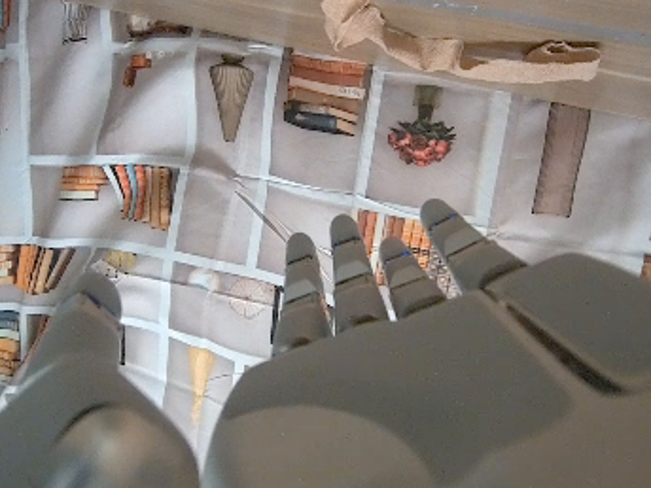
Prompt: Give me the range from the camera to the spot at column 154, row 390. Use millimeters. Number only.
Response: 807

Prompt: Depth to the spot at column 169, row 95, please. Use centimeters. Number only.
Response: 71.0

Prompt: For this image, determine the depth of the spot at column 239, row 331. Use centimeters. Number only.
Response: 74.0

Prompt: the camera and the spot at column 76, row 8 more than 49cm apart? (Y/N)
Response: Y

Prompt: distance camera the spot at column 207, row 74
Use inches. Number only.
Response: 27.2

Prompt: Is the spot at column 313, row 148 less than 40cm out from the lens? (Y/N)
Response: N

